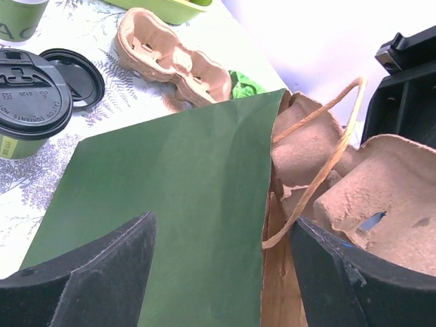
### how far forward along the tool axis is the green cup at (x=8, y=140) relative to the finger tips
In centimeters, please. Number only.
13.0

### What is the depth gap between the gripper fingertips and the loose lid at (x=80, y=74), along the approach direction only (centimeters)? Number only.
31.9

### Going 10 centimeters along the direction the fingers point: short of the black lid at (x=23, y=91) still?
Yes.

